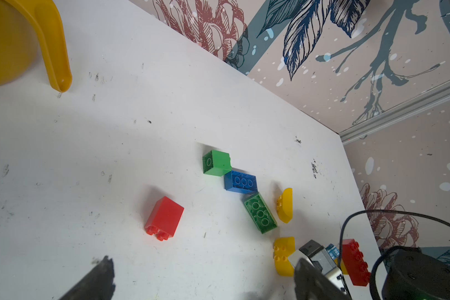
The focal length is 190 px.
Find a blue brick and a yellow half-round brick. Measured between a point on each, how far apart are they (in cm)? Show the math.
Blue brick: pixel (240, 181), depth ≈ 34.4 cm
Yellow half-round brick: pixel (284, 205), depth ≈ 37.6 cm
Gap across the image ≈ 10.6 cm
Depth gap = 37.6 − 34.4 = 3.2 cm
Total distance = √(gap across the image² + depth gap²) = √(10.6² + 3.2²) = 11.1 cm
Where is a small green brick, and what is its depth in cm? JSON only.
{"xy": [216, 163], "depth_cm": 31.2}
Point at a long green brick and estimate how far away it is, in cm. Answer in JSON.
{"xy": [260, 213], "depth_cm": 34.3}
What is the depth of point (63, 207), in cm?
20.7
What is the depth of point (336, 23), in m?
0.458
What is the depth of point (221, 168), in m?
0.315
